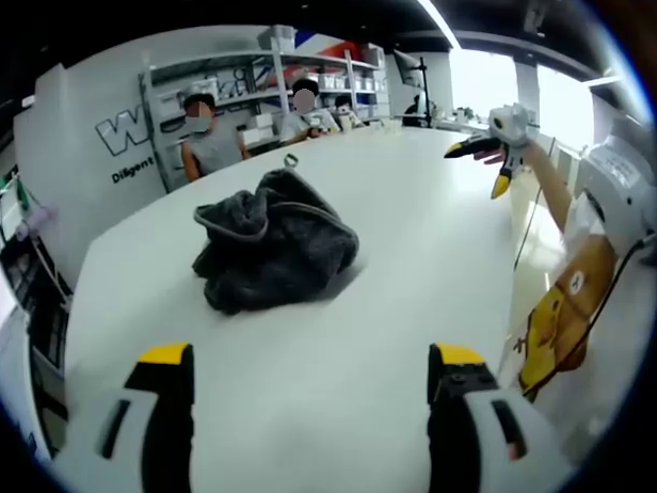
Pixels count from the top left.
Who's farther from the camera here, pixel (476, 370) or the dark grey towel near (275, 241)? the dark grey towel near (275, 241)
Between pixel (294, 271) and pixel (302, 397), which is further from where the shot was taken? pixel (294, 271)
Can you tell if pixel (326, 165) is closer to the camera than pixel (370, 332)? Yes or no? no
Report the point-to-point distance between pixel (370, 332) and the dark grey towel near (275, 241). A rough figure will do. 7 inches
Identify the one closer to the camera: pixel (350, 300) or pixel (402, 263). pixel (350, 300)
